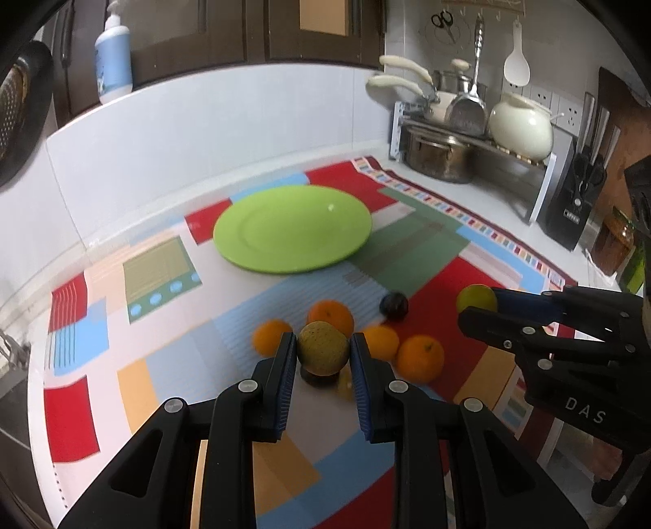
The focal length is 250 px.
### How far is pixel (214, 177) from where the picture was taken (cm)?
38.1

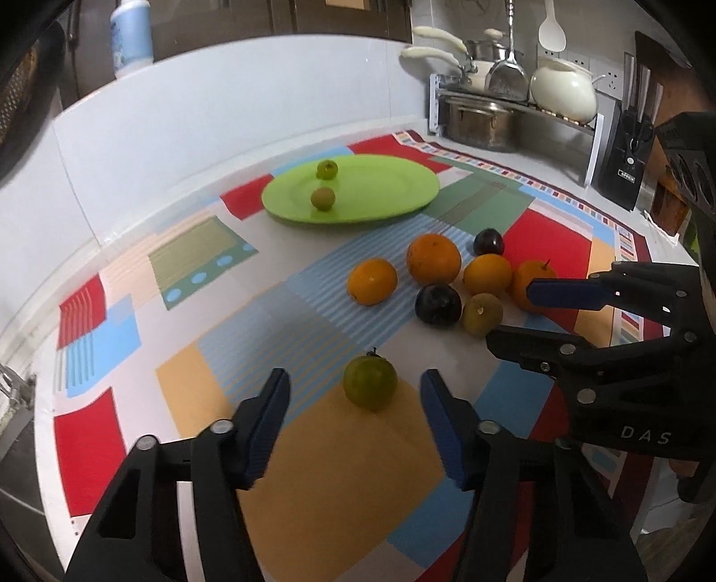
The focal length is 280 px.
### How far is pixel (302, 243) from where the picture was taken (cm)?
26.1

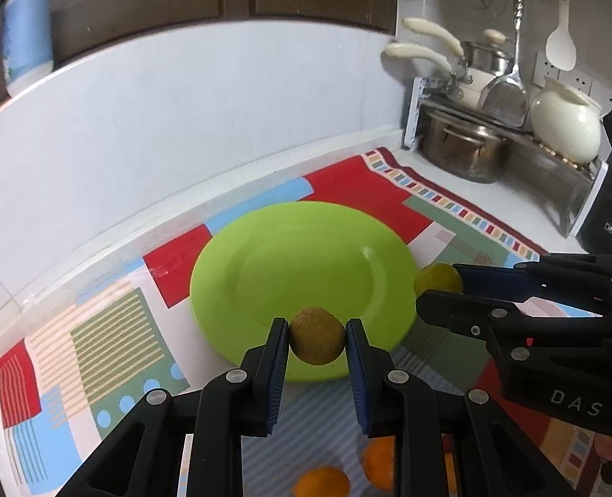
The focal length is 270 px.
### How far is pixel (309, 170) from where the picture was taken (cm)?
39.2

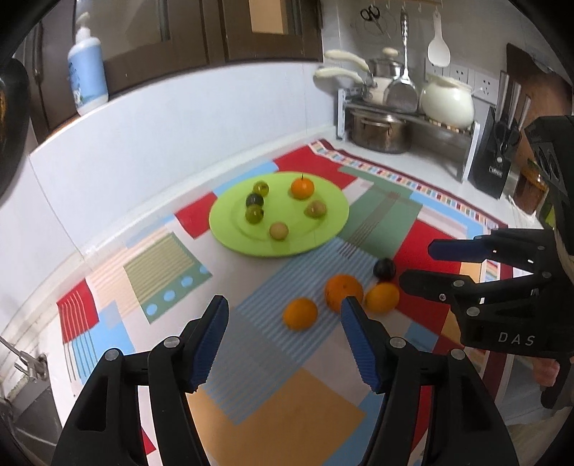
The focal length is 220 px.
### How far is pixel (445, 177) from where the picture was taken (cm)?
44.2

